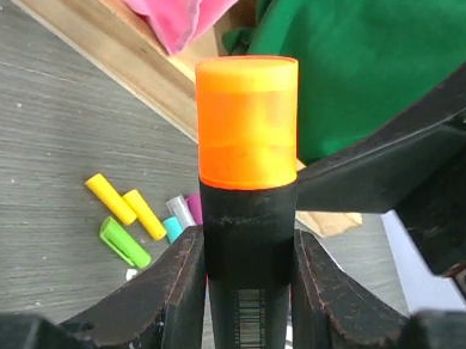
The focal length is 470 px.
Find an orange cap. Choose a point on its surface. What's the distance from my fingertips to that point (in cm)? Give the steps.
Where the fingertips would meet: pixel (244, 241), depth ≈ 14.9 cm
Orange cap: pixel (246, 93), depth ≈ 11.3 cm
Forward = object depth - fingertip depth = 11.3 - 14.9 = -3.6 cm
Right of the fingertips ≈ 0.1 cm
Down from the fingertips ≈ -4.0 cm
Distance = √(forward² + right² + down²) = √((-3.6)² + 0.1² + (-4.0)²) = 5.4 cm
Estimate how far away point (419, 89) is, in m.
0.406
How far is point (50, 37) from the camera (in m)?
0.332
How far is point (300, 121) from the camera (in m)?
0.490
